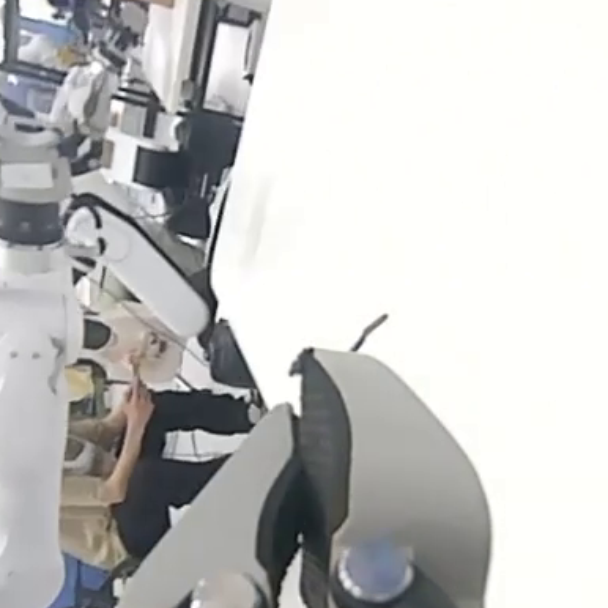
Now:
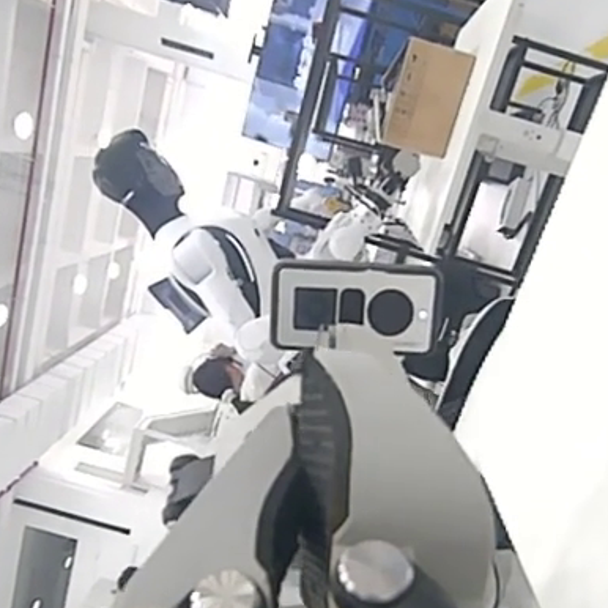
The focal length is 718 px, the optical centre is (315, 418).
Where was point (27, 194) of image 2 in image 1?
out of view
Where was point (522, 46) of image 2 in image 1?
out of view
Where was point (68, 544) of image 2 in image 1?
out of view
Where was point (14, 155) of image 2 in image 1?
out of view
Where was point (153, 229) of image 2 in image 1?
out of view
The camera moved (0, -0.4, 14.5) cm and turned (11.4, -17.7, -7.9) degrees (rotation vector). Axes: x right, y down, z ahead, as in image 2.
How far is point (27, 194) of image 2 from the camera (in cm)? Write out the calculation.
Match in image 1: out of view, so can't triangulate
Estimated depth ~ 536.3 cm
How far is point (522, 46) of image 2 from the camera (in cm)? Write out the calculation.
Match in image 1: out of view, so can't triangulate
Estimated depth ~ 216.0 cm
